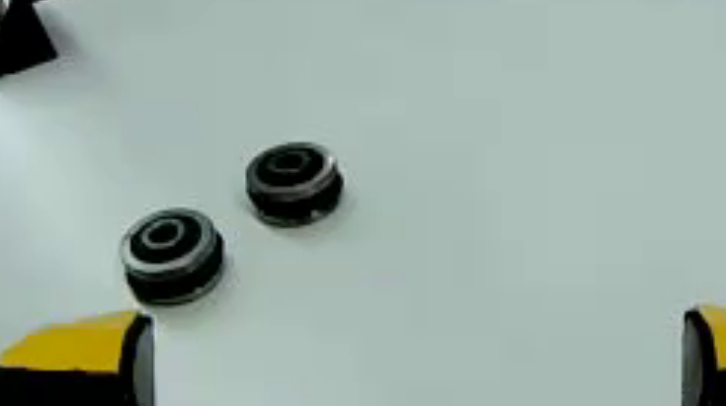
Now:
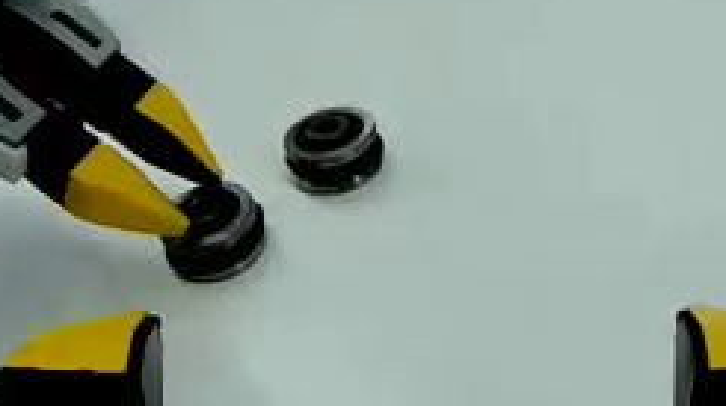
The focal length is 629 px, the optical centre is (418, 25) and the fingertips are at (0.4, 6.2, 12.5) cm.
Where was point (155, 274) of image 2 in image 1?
[115, 295]
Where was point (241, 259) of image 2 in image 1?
[201, 285]
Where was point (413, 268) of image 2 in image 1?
[369, 302]
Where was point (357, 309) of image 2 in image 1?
[314, 339]
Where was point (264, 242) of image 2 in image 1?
[223, 270]
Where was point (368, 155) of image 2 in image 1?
[328, 191]
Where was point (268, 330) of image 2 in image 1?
[229, 355]
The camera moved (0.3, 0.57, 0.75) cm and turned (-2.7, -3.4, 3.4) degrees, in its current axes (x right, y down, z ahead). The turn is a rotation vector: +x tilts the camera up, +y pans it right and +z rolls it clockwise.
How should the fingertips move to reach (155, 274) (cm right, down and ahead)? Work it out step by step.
Same point in image 1: (115, 295)
Lens distortion: too large to triangulate
Depth by eye ≈ 22.5 cm
Right of the camera ≈ -10.7 cm
Down from the camera ≈ 10.1 cm
Offset = (right, down, depth) - fingertips = (-10.7, 10.1, 22.5) - (0.4, 6.2, 12.5) = (-11.1, 3.9, 10.0) cm
Would the fingertips close on that exact spot? no
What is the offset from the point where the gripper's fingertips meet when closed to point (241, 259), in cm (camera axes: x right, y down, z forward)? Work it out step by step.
Same point in image 1: (201, 285)
Lens distortion: too large to triangulate
Depth by eye ≈ 22.1 cm
Right of the camera ≈ -6.7 cm
Down from the camera ≈ 8.9 cm
Offset = (right, down, depth) - fingertips = (-6.7, 8.9, 22.1) - (0.4, 6.2, 12.5) = (-7.1, 2.7, 9.6) cm
Would the fingertips close on that exact spot? no
